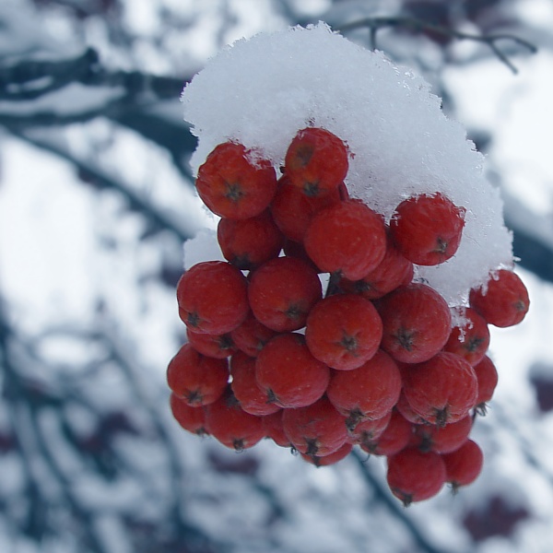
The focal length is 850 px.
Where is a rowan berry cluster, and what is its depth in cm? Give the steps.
Location: (341, 329)
Edge pixels: (197, 177), (479, 470)
Size in the image = √((479 - 197)² + (470 - 177)²) = 407 px
Physical size ≈ 5.0 cm
Distance from the camera = focal length · physical size / size in the image = 850 · 5.0 / 407 = 10.4 cm
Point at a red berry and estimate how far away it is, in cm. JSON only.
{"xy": [236, 182], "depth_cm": 9.9}
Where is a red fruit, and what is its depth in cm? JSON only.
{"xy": [347, 240], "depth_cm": 9.6}
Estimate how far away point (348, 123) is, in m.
0.107
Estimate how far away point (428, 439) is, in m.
0.119
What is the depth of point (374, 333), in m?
0.099
